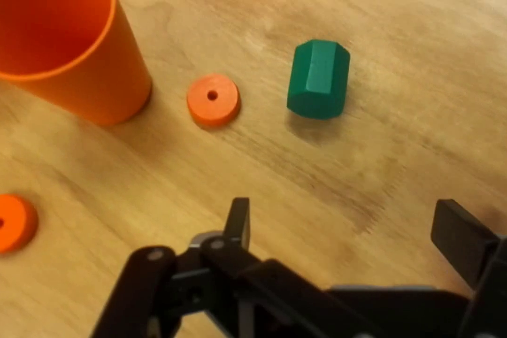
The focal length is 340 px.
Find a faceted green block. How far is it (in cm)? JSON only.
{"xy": [322, 57], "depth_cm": 21.6}
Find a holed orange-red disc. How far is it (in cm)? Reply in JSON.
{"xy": [213, 93], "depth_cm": 24.2}
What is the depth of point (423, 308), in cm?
8.9
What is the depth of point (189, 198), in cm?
23.2
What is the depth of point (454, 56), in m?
0.257
